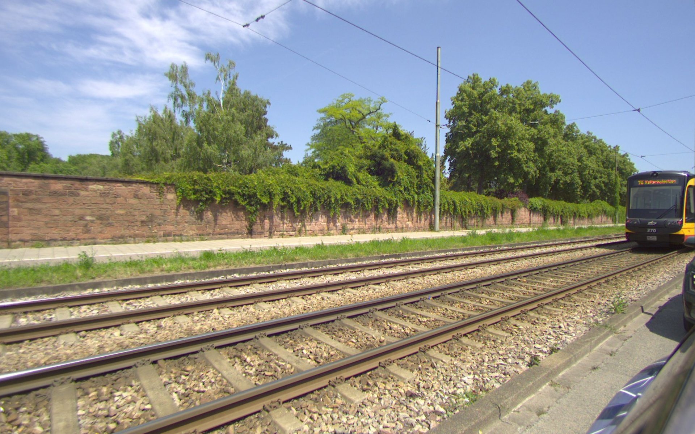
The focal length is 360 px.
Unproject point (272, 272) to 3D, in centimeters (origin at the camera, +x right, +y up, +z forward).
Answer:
(-170, -139, 871)

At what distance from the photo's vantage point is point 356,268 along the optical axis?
957 centimetres

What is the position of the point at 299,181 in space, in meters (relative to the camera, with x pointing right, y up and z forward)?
(-1.98, 1.39, 16.43)

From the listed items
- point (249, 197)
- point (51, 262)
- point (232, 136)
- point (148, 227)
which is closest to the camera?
point (51, 262)

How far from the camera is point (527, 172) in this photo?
122 ft

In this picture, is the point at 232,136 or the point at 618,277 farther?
the point at 232,136

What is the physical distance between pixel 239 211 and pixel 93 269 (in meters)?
7.67

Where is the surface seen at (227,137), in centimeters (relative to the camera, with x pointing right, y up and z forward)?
(-905, 570, 2818)

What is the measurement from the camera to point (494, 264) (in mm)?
10842

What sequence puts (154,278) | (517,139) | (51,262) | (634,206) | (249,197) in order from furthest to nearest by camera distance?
(517,139), (634,206), (249,197), (51,262), (154,278)

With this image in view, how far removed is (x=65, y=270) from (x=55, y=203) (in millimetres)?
5408

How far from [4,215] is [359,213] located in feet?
45.2

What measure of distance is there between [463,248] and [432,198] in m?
9.33

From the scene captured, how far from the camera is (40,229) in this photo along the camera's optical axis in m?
10.6

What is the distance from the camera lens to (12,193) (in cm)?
1022

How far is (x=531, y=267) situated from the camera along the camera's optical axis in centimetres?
969

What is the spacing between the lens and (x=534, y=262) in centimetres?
1184

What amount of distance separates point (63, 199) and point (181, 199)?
3.41 meters

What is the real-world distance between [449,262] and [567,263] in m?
3.51

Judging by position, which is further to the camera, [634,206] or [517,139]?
[517,139]

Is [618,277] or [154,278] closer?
[154,278]

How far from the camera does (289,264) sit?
361 inches

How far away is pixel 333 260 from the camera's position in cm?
1009
